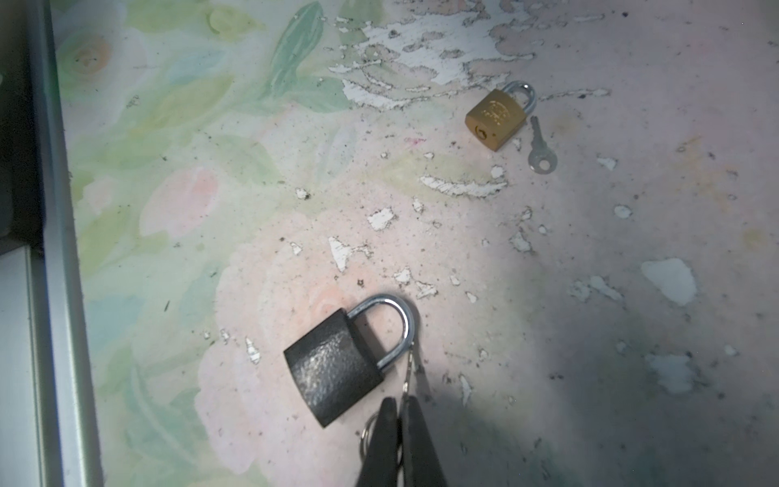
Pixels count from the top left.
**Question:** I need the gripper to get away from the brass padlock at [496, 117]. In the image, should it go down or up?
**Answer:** down

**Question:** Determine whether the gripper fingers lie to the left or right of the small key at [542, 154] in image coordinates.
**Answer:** left

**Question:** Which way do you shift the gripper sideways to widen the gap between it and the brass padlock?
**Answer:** left

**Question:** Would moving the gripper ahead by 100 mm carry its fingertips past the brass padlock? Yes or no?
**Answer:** yes

